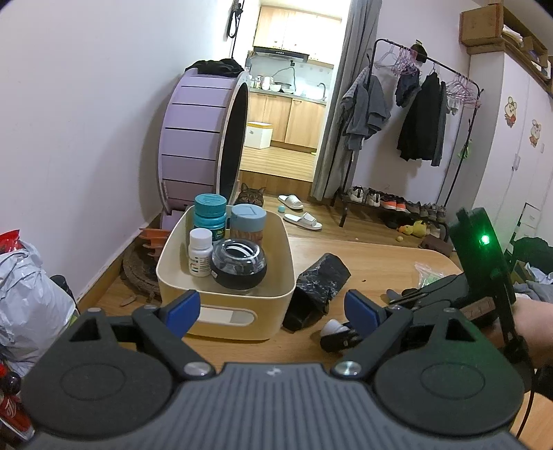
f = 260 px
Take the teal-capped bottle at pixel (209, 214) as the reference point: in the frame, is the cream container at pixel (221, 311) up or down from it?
down
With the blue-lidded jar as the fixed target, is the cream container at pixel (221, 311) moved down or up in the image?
up
